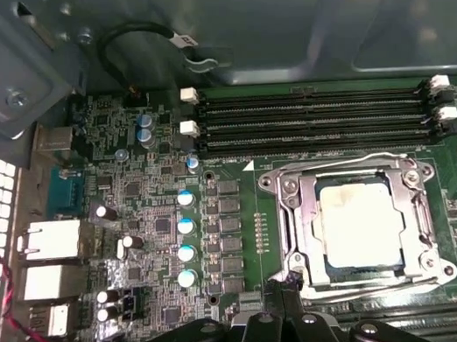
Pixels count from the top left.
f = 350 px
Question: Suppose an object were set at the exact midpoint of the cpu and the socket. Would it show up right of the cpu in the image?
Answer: no

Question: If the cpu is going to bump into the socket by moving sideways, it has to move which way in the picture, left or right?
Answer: left

